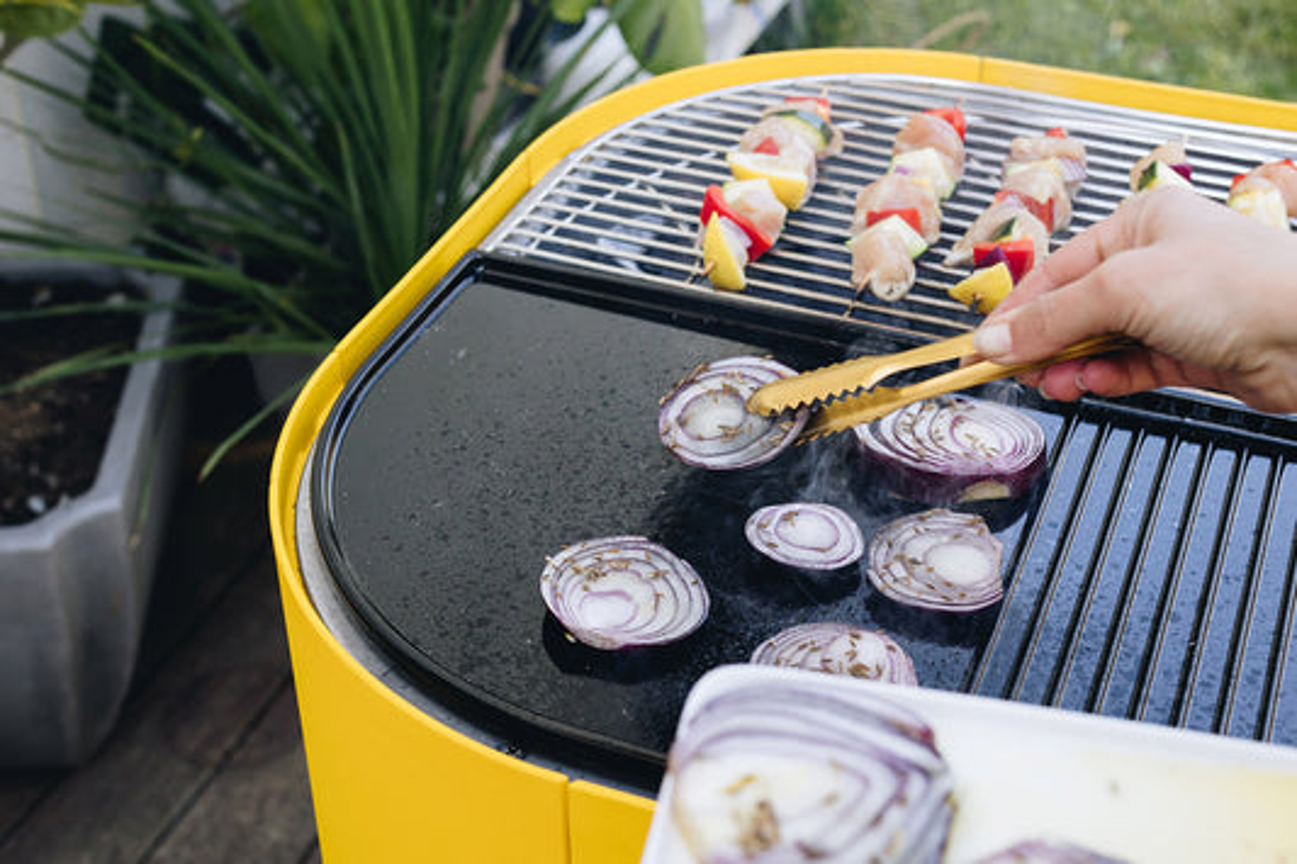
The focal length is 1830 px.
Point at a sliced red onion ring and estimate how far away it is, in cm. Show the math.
Position in the image: (955, 451)
Opposite edges: (860, 444), (1045, 453)
Span in pixels = sqrt((1045 - 860)^2 + (453 - 444)^2) = 185 px
Actual span: about 7.9 cm
Distance from the camera = focal length * actual span / span in pixels = 1830 * 7.9 / 185 = 78.1 cm
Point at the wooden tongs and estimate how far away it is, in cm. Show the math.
Position in the image: (874, 368)
Opposite edges: (748, 407), (1127, 339)
Span in pixels = sqrt((1127 - 748)^2 + (407 - 339)^2) = 385 px
Actual span: about 16.3 cm
Distance from the camera = focal length * actual span / span in pixels = 1830 * 16.3 / 385 = 77.5 cm
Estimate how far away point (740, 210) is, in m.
0.910
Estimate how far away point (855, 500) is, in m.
0.781
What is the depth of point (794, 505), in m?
0.768
